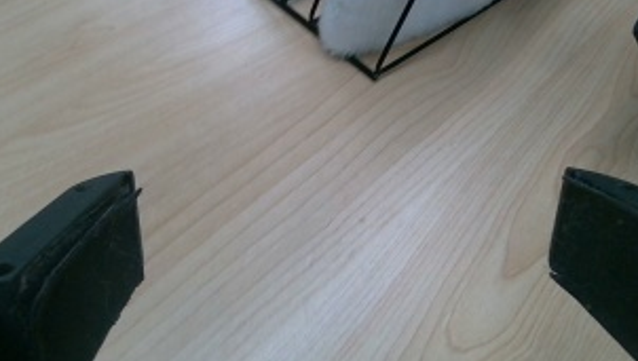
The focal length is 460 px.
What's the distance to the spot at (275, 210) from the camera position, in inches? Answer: Maybe 9.0 inches.
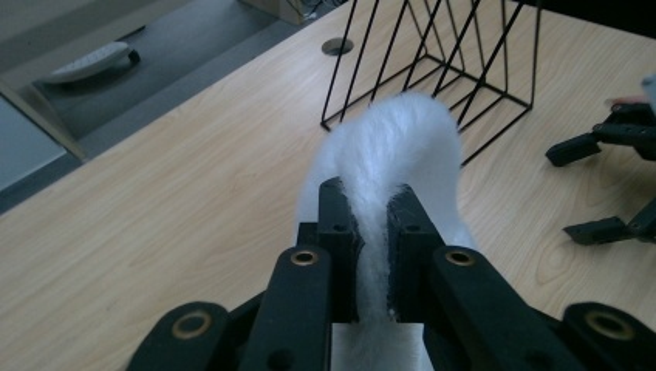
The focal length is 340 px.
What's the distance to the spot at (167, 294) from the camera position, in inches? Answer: Maybe 12.2 inches.
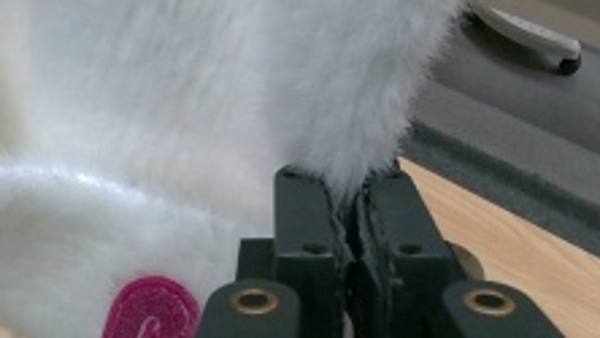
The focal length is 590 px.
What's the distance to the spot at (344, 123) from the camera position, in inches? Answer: Maybe 4.0 inches.
